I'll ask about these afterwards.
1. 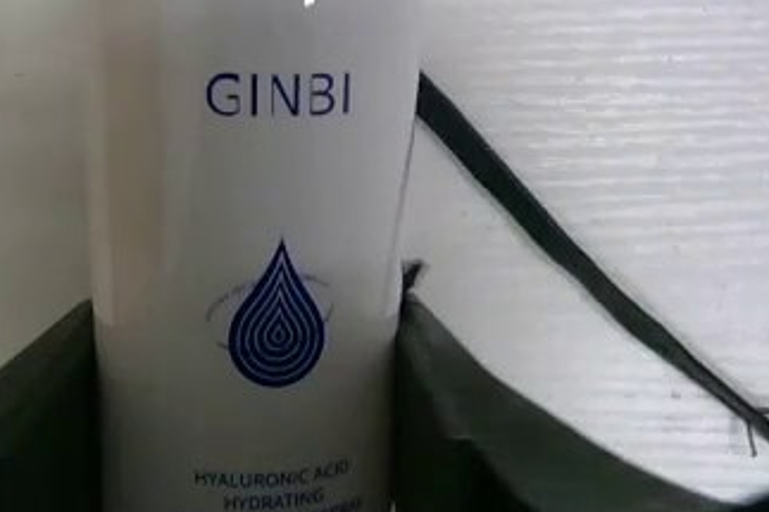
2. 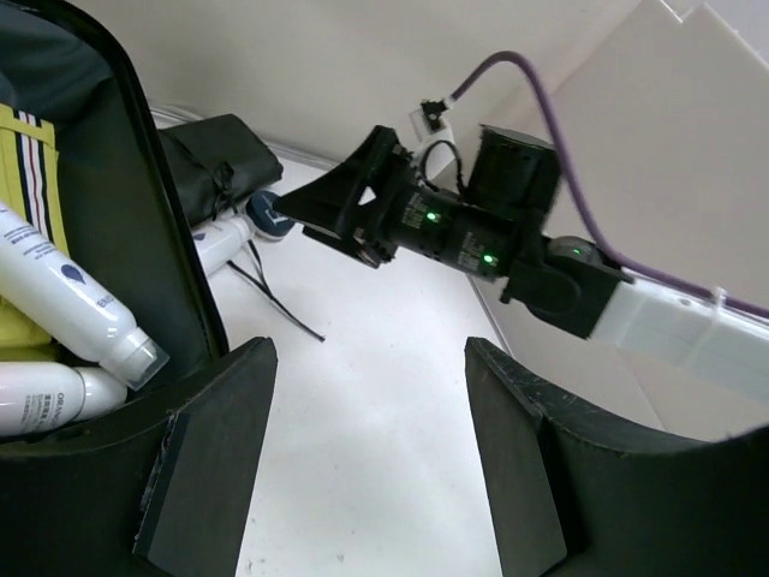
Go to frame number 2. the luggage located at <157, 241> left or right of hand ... left
